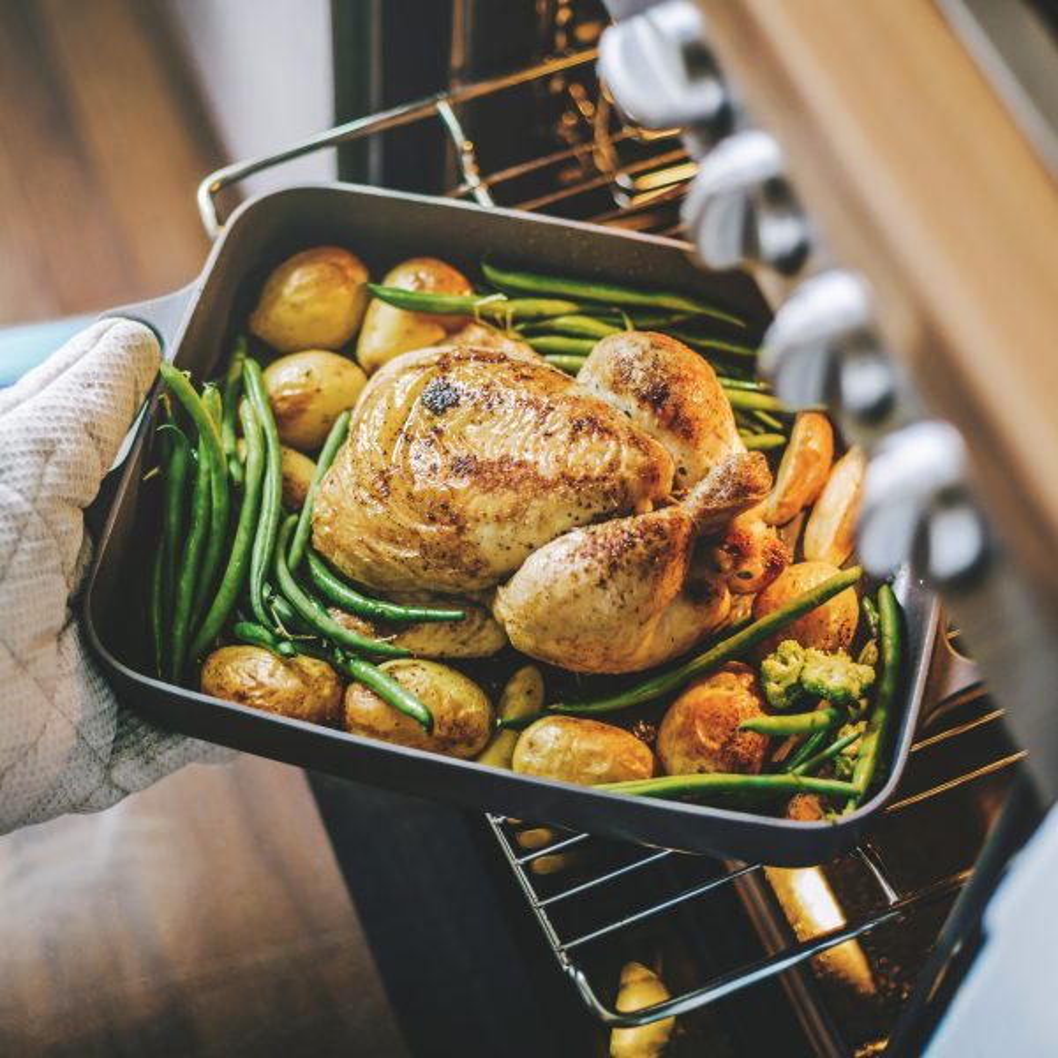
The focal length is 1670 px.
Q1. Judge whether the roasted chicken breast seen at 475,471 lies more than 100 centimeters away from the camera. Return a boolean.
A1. False

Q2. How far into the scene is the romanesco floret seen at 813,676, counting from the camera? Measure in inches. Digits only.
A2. 26.6

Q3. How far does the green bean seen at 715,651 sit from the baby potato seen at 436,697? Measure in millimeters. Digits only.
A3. 118

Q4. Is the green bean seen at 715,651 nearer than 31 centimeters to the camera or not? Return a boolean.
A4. False

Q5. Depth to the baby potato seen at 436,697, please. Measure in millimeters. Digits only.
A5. 684

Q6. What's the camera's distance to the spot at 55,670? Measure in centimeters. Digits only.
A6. 66.8

